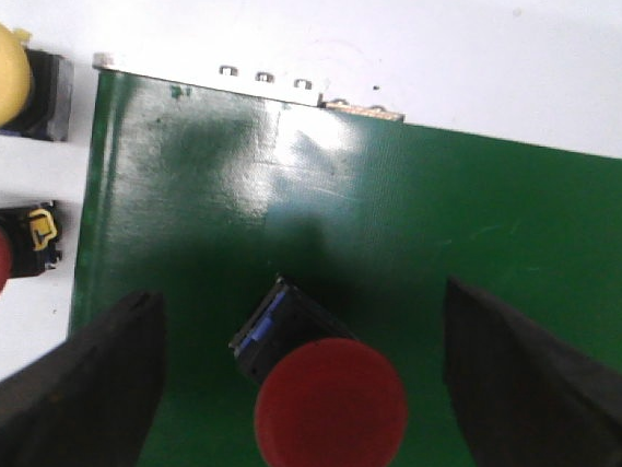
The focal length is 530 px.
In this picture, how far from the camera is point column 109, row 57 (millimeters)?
179 mm
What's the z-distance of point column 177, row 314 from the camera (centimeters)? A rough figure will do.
20 cm
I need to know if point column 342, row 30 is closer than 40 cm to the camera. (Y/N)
Y
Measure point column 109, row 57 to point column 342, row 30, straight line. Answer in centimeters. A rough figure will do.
12 cm
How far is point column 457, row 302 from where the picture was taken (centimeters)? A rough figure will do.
12 cm
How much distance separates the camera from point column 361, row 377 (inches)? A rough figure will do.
5 in
